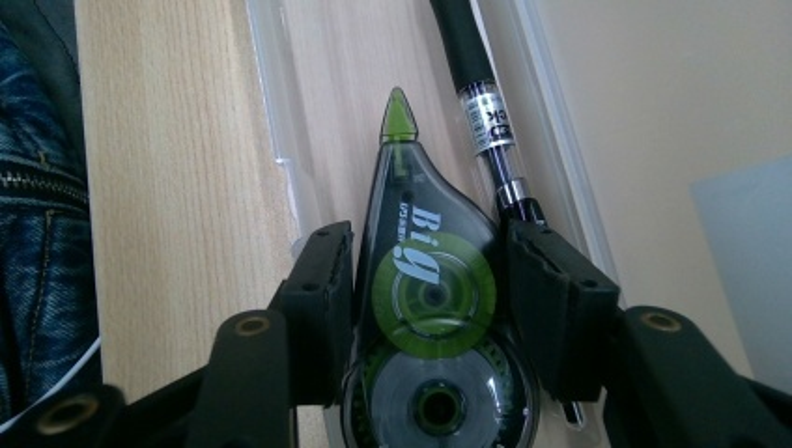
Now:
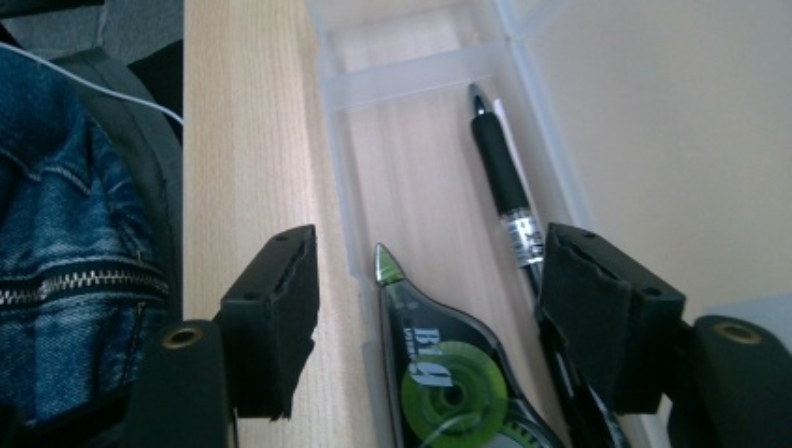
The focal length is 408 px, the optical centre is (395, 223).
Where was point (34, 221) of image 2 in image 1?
out of view
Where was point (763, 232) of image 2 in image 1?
[757, 114]
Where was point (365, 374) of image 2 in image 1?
hidden
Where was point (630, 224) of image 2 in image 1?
[608, 108]
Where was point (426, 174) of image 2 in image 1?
[373, 50]
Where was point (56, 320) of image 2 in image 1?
out of view
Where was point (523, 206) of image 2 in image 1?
[487, 80]
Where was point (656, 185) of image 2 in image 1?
[642, 61]
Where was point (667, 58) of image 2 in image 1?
out of view
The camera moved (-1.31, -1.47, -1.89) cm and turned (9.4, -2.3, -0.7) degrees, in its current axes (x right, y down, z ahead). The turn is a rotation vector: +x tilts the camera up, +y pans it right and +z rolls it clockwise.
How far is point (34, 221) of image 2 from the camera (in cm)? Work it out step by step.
Match in image 1: out of view, so can't triangulate
Depth by eye ≈ 16.7 cm
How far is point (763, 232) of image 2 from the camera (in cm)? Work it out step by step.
Match in image 1: (757, 114)
Lens distortion: small
Without the rotation = (757, 114) rotated by (-9.4, 2.3, 0.7) degrees = (777, 185)
Shift in y = 185 - 232 = -47 px
Pixels from centre = 185 - 223 = -38 px
Depth = (focal length · move down - pixels from centre · move ahead) / shift = (408 · (-1.47) - (-38) · (-1.89)) / (-47) = (-599.76 - 71.82) / (-47) = -671.58 / (-47) = 14.3 cm
